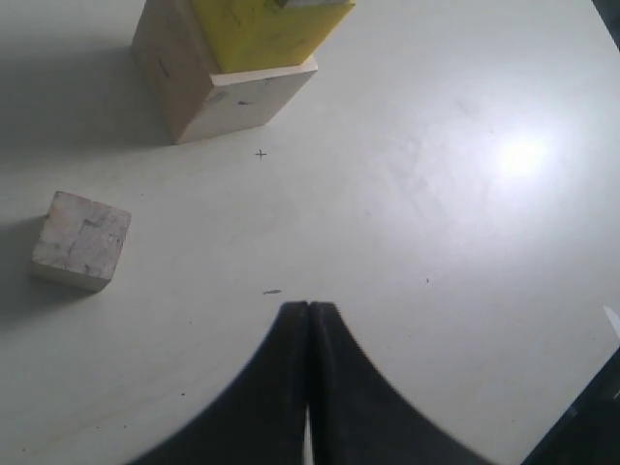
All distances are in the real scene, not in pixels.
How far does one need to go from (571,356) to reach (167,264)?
40.3cm

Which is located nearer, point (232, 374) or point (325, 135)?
point (232, 374)

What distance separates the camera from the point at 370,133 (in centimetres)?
43.2

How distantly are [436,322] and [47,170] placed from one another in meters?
0.31

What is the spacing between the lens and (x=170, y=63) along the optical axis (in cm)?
30.0

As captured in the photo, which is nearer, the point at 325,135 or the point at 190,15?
the point at 190,15

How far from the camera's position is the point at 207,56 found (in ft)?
0.89

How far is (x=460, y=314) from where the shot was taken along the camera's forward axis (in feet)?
1.37

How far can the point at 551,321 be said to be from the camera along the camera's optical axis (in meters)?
0.48

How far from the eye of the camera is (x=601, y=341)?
506 mm

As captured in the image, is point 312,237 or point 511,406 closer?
point 312,237

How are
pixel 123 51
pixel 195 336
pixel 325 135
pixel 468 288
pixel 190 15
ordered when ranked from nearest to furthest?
pixel 190 15
pixel 195 336
pixel 123 51
pixel 325 135
pixel 468 288

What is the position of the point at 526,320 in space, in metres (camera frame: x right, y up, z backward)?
(0.208, -0.104, -0.458)

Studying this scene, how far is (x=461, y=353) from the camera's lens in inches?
15.93

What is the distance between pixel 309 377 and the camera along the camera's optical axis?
0.327 feet

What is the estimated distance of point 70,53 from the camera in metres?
0.31

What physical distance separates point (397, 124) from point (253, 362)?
1.296 feet

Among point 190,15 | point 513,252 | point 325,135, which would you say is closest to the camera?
point 190,15

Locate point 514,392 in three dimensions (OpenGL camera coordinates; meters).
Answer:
(0.181, -0.159, -0.421)

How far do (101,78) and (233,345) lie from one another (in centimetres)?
19.6

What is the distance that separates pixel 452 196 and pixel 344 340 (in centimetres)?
39.1

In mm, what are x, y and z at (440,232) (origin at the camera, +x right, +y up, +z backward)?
(121, -19, -437)

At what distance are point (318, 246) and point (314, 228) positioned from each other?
0.048 feet
